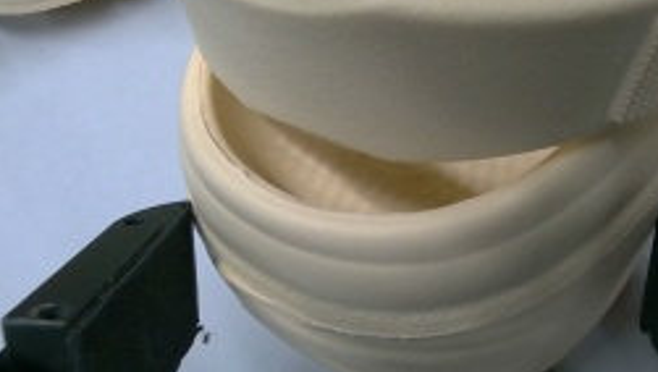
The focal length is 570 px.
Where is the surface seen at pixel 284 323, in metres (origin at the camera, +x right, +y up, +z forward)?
(-0.007, -0.021, 0.086)

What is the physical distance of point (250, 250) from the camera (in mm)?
80

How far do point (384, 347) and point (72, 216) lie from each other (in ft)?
0.402

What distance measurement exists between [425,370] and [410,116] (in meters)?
0.040

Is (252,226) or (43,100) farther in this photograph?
(43,100)

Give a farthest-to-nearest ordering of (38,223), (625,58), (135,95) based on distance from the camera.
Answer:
(135,95)
(38,223)
(625,58)

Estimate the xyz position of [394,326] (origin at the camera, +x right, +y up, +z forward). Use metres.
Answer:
(0.009, -0.019, 0.076)

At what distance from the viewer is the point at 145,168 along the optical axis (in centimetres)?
17.6

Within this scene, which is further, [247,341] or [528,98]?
[247,341]

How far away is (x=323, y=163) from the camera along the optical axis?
0.098 meters

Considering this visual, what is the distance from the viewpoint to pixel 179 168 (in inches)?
6.82

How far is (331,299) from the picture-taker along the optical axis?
7.6 cm

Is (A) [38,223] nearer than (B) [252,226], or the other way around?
(B) [252,226]

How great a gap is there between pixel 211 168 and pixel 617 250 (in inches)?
2.30

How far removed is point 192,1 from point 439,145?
0.033 meters

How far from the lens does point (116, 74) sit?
20.3 cm

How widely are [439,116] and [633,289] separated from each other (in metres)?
0.074

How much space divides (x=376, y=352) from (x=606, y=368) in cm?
6.6

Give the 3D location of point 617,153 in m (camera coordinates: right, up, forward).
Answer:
(0.035, 0.004, 0.067)

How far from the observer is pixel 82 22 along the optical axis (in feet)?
0.733

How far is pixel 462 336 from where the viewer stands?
7.6 cm

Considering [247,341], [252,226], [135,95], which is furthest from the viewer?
[135,95]

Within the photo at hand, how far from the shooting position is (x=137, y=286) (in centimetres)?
7.7
